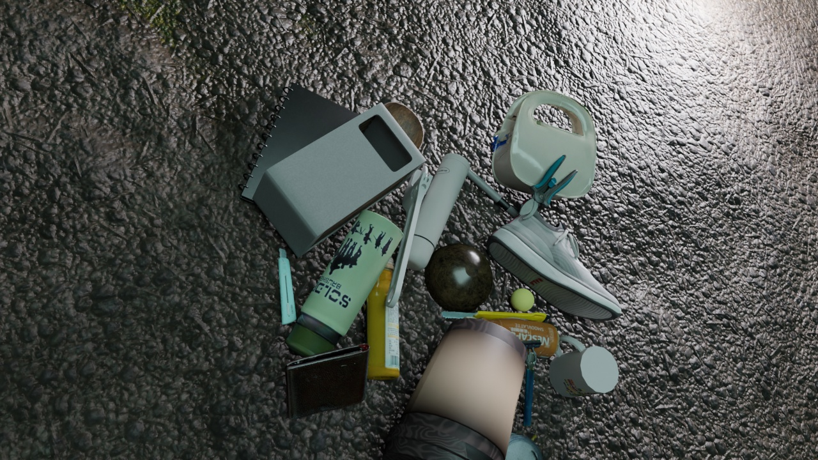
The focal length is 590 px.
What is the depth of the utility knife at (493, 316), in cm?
99.5
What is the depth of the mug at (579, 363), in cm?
98.7
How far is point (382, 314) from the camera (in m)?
0.88
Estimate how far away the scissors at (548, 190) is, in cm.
103.9
